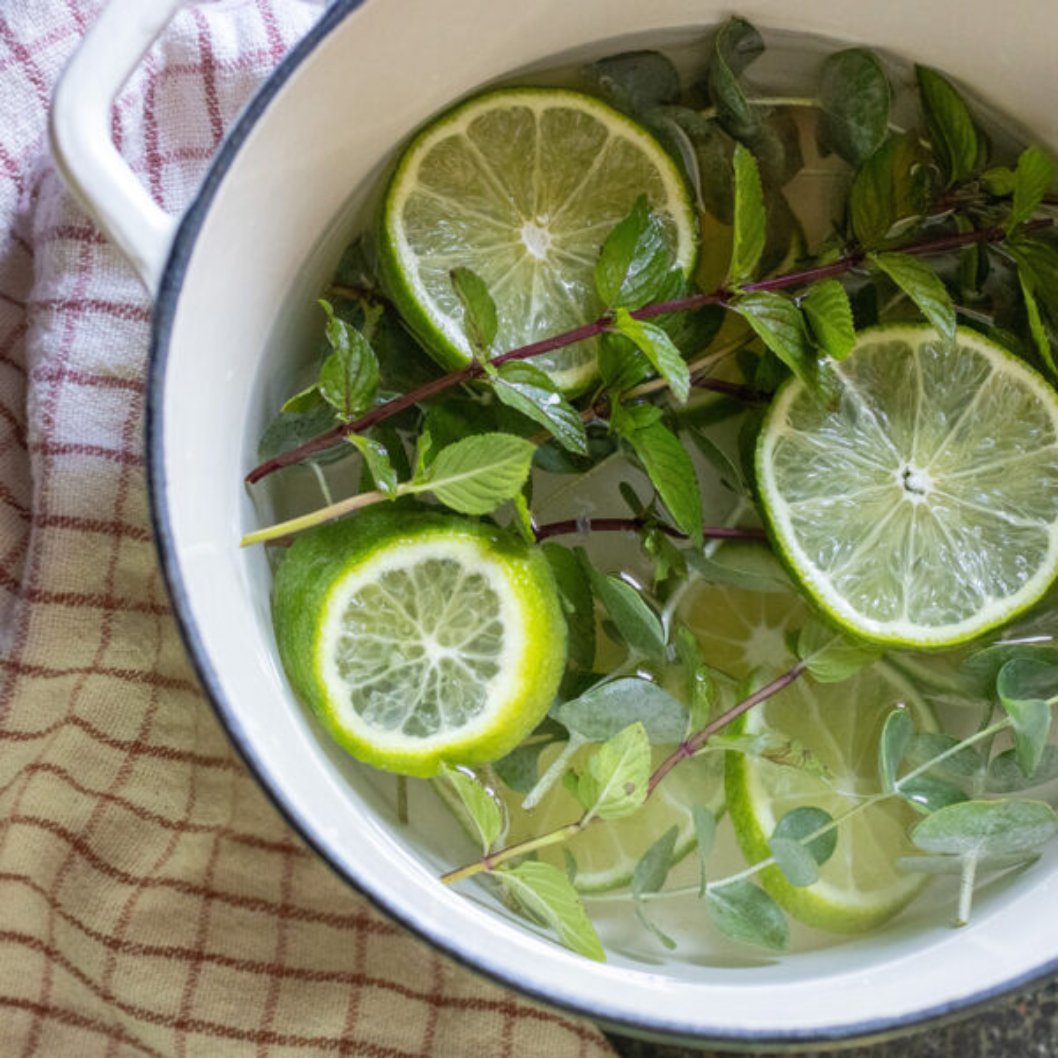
the mint stem near (649, 309) ↔ the lime slice near (829, 755) distance (cm): 7.8
depth at the lime slice near (829, 755) (cm): 28.9
the mint stem near (649, 309) depth (from camera) (cm): 25.9
measured depth of the point at (448, 586) (cm): 26.3
depth to the point at (540, 78) (cm): 28.2
Euclidean the point at (448, 586)–the point at (540, 78) (cm): 7.9
